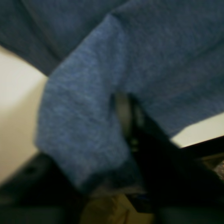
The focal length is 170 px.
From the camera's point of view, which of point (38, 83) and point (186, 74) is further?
point (38, 83)

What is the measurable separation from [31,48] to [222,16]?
0.160m

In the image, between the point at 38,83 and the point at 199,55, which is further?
the point at 38,83

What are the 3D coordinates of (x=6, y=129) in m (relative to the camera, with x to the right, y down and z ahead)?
(-0.163, 0.027, 0.262)

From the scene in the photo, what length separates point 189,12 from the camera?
12.1 centimetres

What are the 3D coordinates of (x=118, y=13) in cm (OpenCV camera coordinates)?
(0.5, -7.3, 12.6)

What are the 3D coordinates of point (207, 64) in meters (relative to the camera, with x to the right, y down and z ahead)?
(0.075, -0.037, 0.131)

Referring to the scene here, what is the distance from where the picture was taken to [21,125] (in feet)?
0.807

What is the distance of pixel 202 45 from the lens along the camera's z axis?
4.95 inches

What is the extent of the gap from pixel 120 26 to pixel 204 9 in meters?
0.062

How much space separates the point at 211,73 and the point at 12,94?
0.225 m

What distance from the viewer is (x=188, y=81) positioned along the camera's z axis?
0.451ft

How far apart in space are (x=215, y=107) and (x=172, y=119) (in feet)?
0.119

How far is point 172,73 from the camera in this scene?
0.138 metres

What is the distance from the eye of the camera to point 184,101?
0.471 ft

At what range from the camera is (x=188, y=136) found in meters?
0.172

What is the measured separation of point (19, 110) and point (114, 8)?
0.594 ft

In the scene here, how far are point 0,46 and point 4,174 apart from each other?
0.264m

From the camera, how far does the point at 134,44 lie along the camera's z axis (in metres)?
0.133

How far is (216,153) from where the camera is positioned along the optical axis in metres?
0.457
